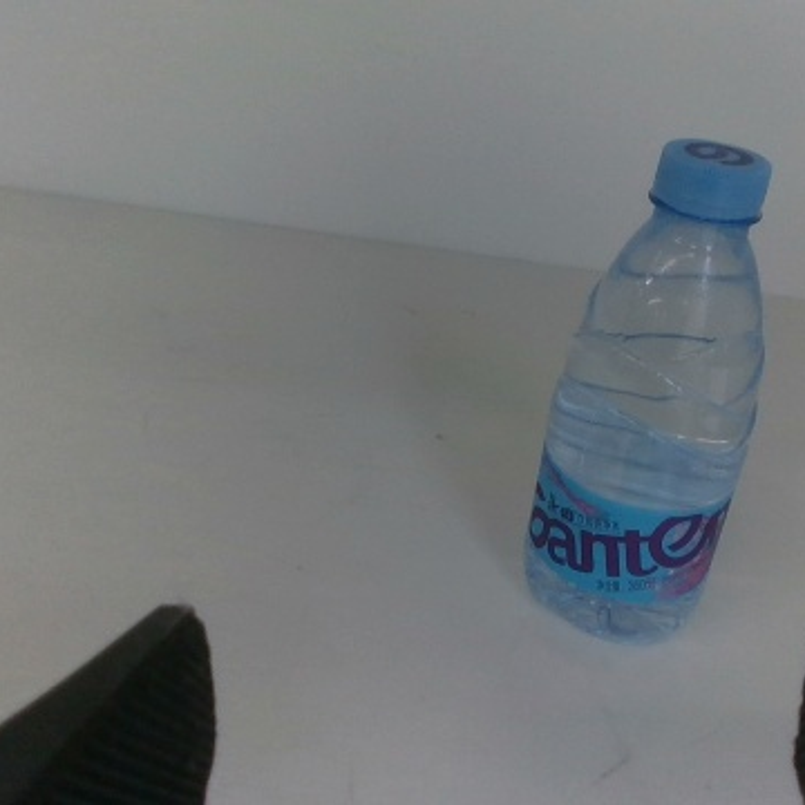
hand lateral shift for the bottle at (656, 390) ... 5.2cm right
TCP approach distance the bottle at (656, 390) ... 18.2cm
